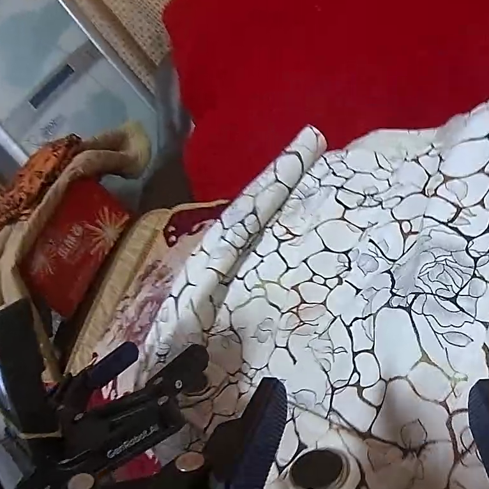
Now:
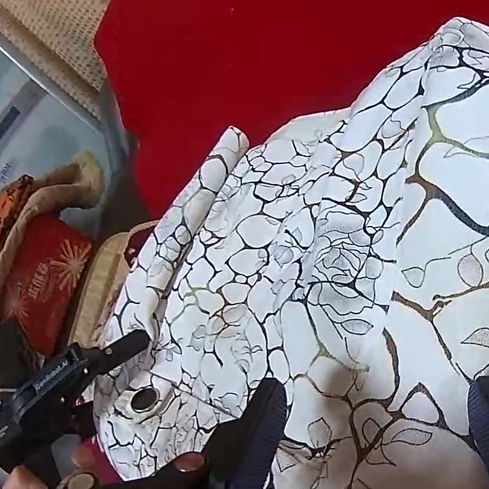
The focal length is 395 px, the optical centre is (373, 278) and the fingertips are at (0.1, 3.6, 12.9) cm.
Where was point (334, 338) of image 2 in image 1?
[435, 346]
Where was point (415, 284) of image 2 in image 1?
out of view
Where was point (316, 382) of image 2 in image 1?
[415, 386]
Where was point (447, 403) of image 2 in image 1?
out of view
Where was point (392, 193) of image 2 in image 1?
out of view
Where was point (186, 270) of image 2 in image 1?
[255, 261]
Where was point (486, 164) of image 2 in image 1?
out of view
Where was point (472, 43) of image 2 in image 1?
out of view
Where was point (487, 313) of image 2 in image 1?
out of view
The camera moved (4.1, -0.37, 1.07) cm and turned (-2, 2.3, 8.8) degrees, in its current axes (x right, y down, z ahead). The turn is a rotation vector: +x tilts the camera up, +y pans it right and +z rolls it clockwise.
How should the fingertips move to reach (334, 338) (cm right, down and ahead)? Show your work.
In image 1: (435, 346)
Lens distortion: small
With the camera's turn undone = (435, 346) rotated by (2, -2.3, -8.8) degrees = (427, 323)
Shift in x = 427 - 334 = 93 px
Pixels from centre = 427 - 373 = 54 px
Depth = (focal length * move right - pixels from centre * move ahead) / shift = (395 * 4.1 - 54 * 1.07) / 93 = (1619.5 - 57.78) / 93 = 1561.72 / 93 = 16.8 cm
Right of the camera = (x - centre x) * depth / focal length = (334 - 373) * 16.8 / 395 = -1.7 cm
Down from the camera = (y - centre y) * depth / focal length = (338 - 278) * 16.8 / 395 = 2.6 cm
Offset = (right, down, depth) - fingertips = (-1.7, 2.6, 16.8) - (0.1, 3.6, 12.9) = (-1.8, -1.0, 3.9) cm
Between the fingers? no
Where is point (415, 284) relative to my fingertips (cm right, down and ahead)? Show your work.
In image 1: out of view, so can't triangulate
Estimated depth ≈ 14.5 cm
Right of the camera = (x - centre x) * depth / focal length = (415 - 373) * 14.5 / 395 = 1.5 cm
Down from the camera = (y - centre y) * depth / focal length = (284 - 278) * 14.5 / 395 = 0.2 cm
Offset = (right, down, depth) - fingertips = (1.5, 0.2, 14.5) - (0.1, 3.6, 12.9) = (1.4, -3.4, 1.6) cm
Between the fingers? no
